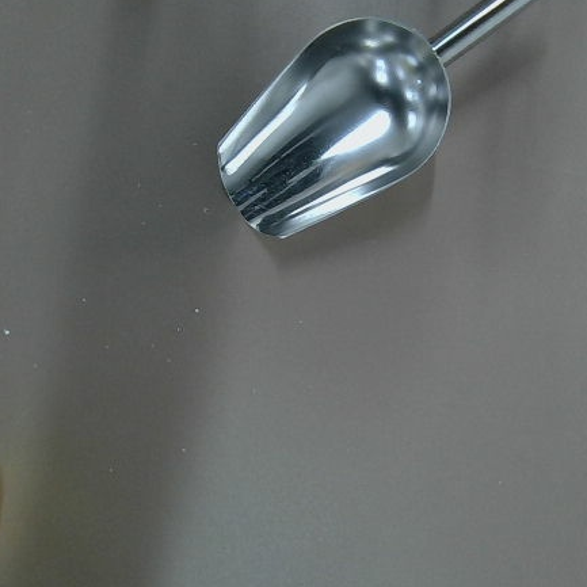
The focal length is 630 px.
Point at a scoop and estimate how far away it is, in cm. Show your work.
Location: (336, 121)
Endpoints: (335, 24), (444, 134)
Apparent size = √((444 - 335)² + (134 - 24)²) = 155 px
True size ≈ 9.0 cm
Depth = focal length · true size / apparent size = 630 · 9.0 / 155 = 36.6 cm
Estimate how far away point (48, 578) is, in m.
0.38
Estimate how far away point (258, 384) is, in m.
0.39
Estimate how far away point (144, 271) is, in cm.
39.4
